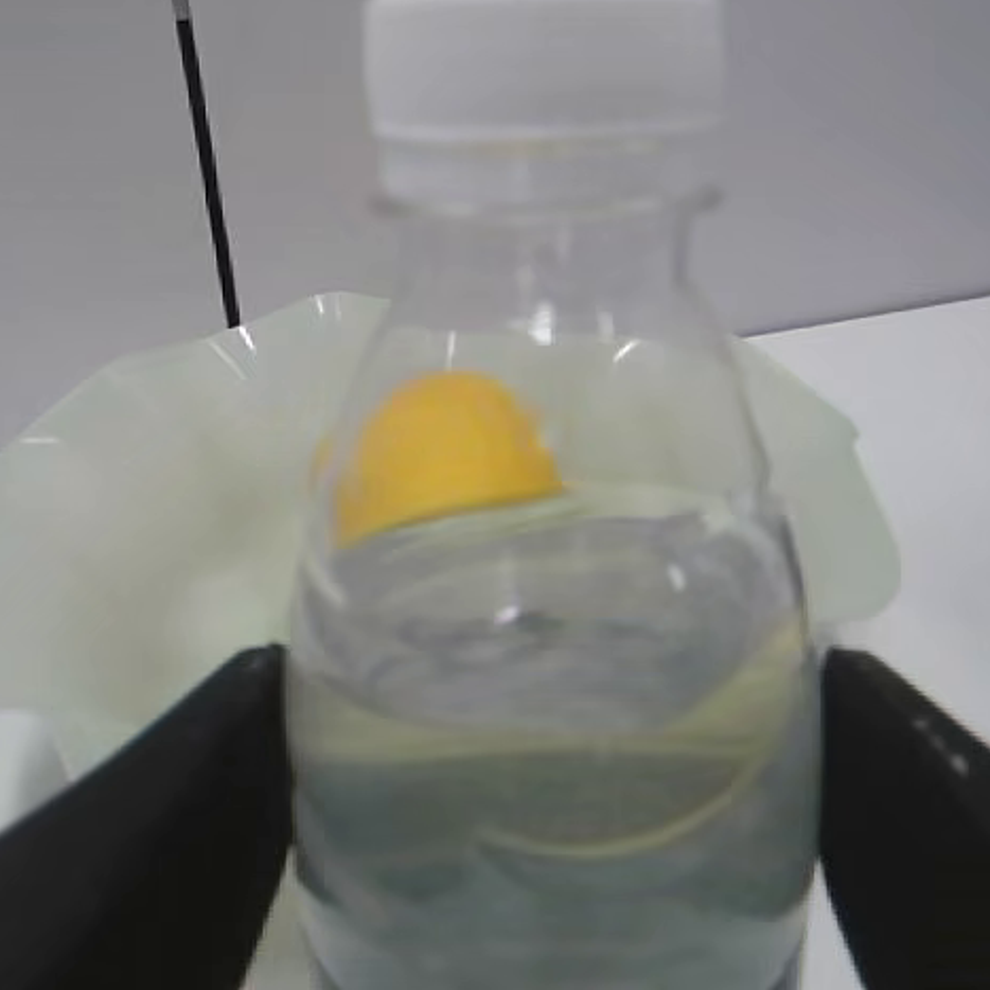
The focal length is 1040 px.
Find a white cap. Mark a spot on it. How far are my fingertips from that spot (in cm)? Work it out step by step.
Where the fingertips would meet: pixel (552, 752), depth ≈ 12.0 cm
White cap: pixel (516, 58), depth ≈ 34.0 cm
Forward = object depth - fingertip depth = 34.0 - 12.0 = 22.0 cm
Right of the fingertips ≈ -0.7 cm
Down from the fingertips ≈ -16.1 cm
Distance = sqrt(forward^2 + right^2 + down^2) = sqrt(22.0^2 + (-0.7)^2 + (-16.1)^2) = 27.3 cm
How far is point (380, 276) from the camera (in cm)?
36.8
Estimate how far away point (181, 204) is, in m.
0.336
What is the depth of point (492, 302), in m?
0.376
